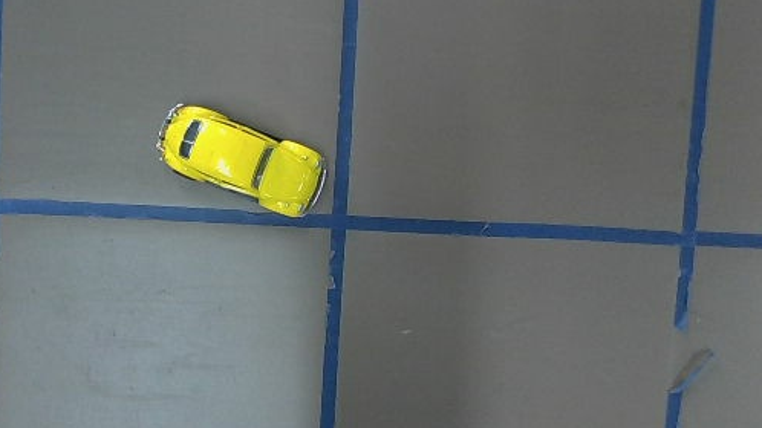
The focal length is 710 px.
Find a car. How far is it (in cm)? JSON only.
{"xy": [204, 145], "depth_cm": 45.1}
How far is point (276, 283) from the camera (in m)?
0.493
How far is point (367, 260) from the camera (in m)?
0.492
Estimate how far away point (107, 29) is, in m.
0.482
